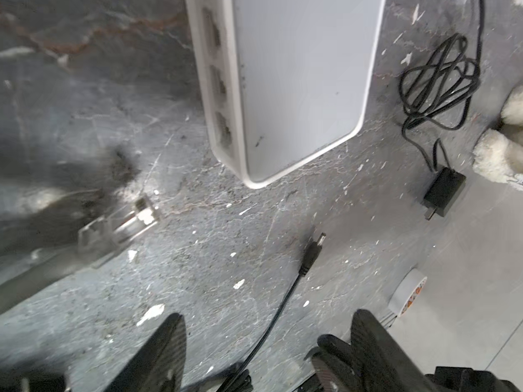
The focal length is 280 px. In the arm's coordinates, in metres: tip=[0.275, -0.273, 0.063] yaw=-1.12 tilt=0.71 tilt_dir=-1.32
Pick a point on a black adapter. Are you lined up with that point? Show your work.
Black adapter: at (446, 187)
Where the gripper would land if it went straight down: (192, 238)
Offset right in the image ~ 0.316 m
Offset up in the image ~ -0.114 m, after correcting for the viewing angle (in raw pixels, the point is above the landing spot)
Image right, in the arm's axes = (cos(yaw), sin(yaw)) = (cos(-1.12), sin(-1.12)) = (0.436, -0.900)
Image up, in the arm's axes = (-sin(yaw), cos(yaw)) = (0.900, 0.436)
Move = offset right * image right + offset up * image up = 0.316 * (0.436, -0.900) + (-0.114) * (0.900, 0.436) = (0.035, -0.334) m
Goal = tip + move = (0.275, -0.273) + (0.035, -0.334) = (0.310, -0.607) m
Length of the move = sqrt(0.035**2 + (-0.334)**2) = 0.336 m
Lined up (within 0.02 m)? 0.336 >= 0.02, so no
